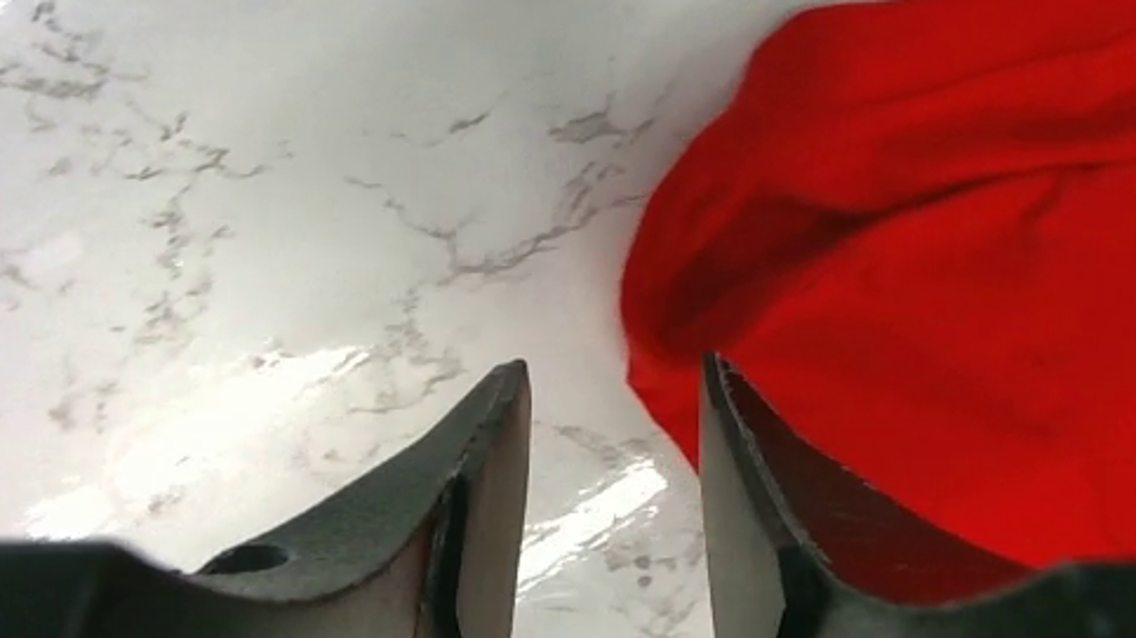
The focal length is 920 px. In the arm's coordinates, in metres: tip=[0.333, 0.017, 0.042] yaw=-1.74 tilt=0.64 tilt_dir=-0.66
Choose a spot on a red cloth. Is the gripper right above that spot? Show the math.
Red cloth: at (1017, 231)
Going straight down, the gripper lands at: (555, 318)
Gap right in the picture ≈ 0.099 m
Gap up in the picture ≈ 0.011 m
Picture right, in the arm's axes = (cos(yaw), sin(yaw)) = (cos(-1.74), sin(-1.74)) = (-0.168, -0.986)
Picture up, in the arm's axes = (-sin(yaw), cos(yaw)) = (0.986, -0.168)
Move = gap right · picture right + gap up · picture up = 0.099 · (-0.168, -0.986) + 0.011 · (0.986, -0.168) = (-0.006, -0.099) m
New position = tip + move = (0.333, 0.017) + (-0.006, -0.099) = (0.327, -0.082) m
Distance to move = √((-0.006)² + (-0.099)²) = 0.099 m
Lined up (within 0.02 m)? 0.099 ≥ 0.02, so no
